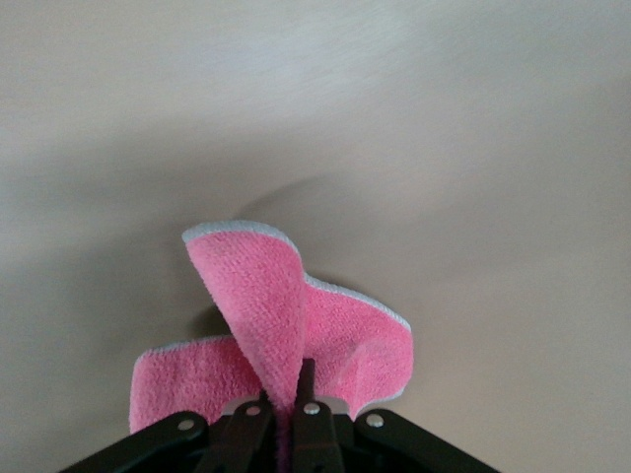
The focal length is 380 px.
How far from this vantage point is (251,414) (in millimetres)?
115

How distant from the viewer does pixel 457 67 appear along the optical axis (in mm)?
193

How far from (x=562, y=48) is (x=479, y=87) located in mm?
49

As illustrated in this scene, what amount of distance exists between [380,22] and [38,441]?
29.2cm

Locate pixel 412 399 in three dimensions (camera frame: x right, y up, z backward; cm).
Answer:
(6.3, -10.7, -25.2)

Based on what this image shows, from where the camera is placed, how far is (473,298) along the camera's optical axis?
9.29 inches

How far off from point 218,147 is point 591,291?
25.1cm

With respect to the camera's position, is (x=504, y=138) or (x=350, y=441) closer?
(x=350, y=441)

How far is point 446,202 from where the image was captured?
0.702ft

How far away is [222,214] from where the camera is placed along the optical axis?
0.642ft

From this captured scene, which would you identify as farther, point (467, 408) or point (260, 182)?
point (467, 408)

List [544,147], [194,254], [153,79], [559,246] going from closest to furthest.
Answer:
[194,254], [153,79], [544,147], [559,246]

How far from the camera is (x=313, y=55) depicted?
7.09 inches

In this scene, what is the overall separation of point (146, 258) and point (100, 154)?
2.16 inches

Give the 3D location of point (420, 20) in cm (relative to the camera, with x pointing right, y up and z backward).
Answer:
(5.0, 10.6, -18.3)

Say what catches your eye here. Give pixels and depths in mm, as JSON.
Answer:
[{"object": "cloth", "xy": [286, 305], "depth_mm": 145}]

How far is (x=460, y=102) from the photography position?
0.199 metres

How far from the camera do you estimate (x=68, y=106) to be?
0.557ft
